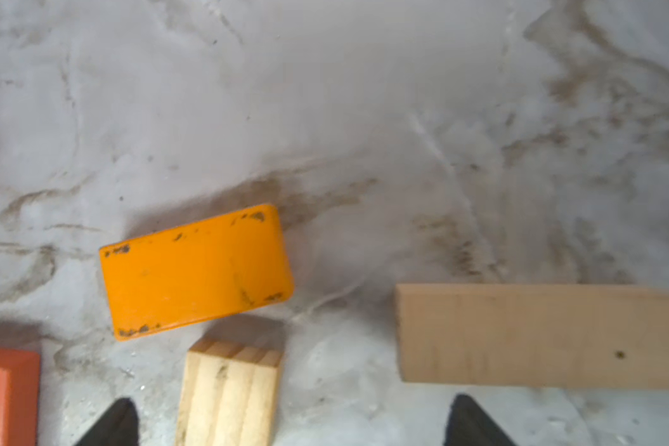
### Scanning the photo from top to bottom, do you reach the tan cube located at (227, 405) before the yellow-orange block located at (196, 270)?
no

### One person says the tan bar is left of the yellow-orange block located at (196, 270) in the camera view; another says right. Which word did the correct person use: right or left?
right

### If this photo were flipped left to right, would the tan cube located at (227, 405) appear to the right or left of the tan bar?
right

